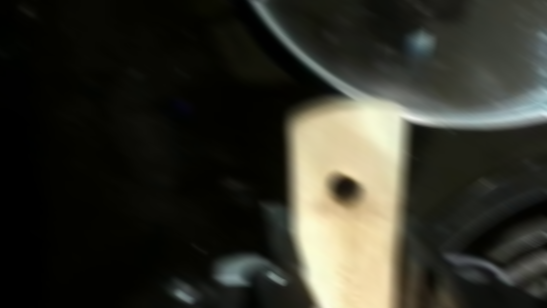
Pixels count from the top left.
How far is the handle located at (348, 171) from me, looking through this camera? ~6.3 in
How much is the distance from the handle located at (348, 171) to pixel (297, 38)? ~3.8 in
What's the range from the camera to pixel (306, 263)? ~6.4 in
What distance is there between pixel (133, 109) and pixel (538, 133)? ~6.9 in
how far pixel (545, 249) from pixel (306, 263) ~6.1 in
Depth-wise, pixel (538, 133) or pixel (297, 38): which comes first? pixel (297, 38)
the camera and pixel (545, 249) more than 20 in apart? no
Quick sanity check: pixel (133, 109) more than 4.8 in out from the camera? yes
